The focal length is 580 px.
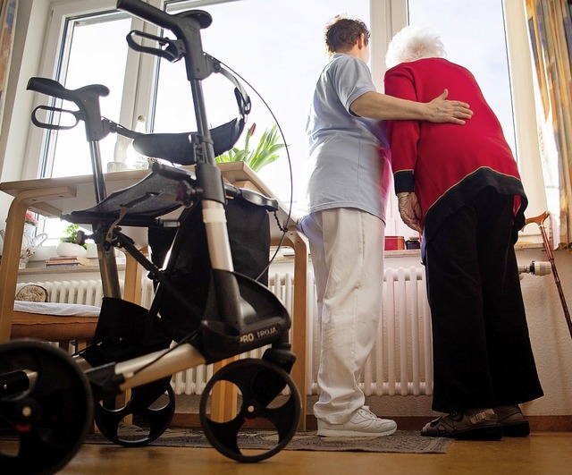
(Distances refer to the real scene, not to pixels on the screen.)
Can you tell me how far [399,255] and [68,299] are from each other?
151 cm

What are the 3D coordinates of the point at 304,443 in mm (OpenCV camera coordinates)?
(45, 507, 1418)

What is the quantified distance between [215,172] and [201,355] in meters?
0.33

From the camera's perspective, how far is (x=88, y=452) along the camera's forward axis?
1253mm

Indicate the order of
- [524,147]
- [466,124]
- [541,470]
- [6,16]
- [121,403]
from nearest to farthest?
[541,470] → [466,124] → [121,403] → [524,147] → [6,16]

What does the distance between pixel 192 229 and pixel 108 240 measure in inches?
7.1

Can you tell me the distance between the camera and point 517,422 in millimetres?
1609

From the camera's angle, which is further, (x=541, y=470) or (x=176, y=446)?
(x=176, y=446)

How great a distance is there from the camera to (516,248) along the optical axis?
225 centimetres

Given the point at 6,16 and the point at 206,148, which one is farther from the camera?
the point at 6,16

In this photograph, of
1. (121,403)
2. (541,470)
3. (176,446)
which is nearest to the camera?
(541,470)

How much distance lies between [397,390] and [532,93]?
57.3 inches

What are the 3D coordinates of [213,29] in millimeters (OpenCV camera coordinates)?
(-420, -1196, 3320)

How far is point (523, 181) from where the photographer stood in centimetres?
253

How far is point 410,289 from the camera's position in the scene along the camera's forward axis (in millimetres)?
2275

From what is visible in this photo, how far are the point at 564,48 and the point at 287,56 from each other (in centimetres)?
139

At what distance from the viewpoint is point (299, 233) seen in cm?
209

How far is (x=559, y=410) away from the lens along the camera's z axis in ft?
6.96

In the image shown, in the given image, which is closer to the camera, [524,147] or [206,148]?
[206,148]

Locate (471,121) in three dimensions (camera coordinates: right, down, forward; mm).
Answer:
(543, -340, 1685)

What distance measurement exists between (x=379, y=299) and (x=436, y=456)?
564 mm

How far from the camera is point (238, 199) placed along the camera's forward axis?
1.23 m

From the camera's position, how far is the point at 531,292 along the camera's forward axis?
222 centimetres
